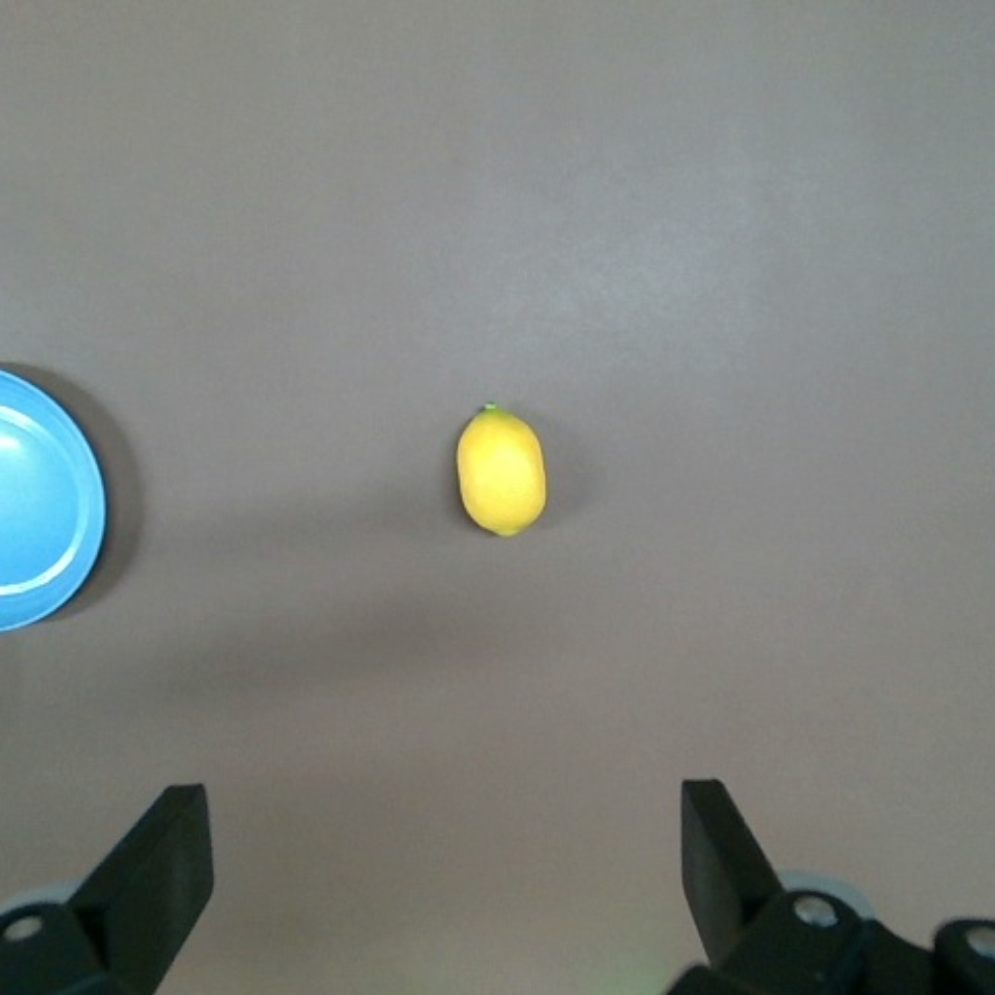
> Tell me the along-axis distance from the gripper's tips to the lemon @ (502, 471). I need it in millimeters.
387 millimeters.
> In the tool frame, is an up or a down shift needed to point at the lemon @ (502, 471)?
Up.
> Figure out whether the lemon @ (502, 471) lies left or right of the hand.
Right.
